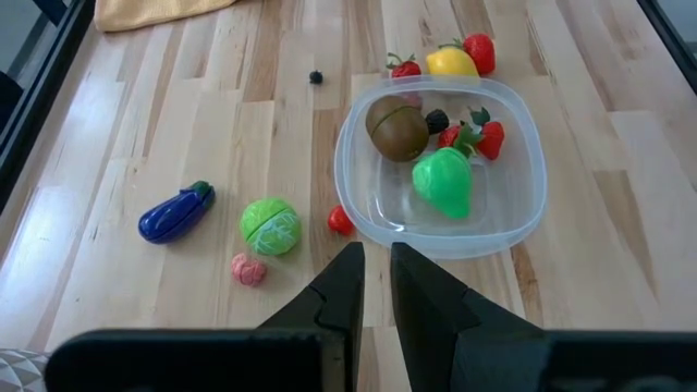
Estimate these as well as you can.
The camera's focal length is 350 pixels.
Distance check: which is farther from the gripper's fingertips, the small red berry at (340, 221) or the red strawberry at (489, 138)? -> red strawberry
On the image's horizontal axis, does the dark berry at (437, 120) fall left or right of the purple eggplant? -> right
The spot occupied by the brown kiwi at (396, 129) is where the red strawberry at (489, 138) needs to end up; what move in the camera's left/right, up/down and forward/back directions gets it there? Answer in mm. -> left: 89 / up: 7 / back: 9
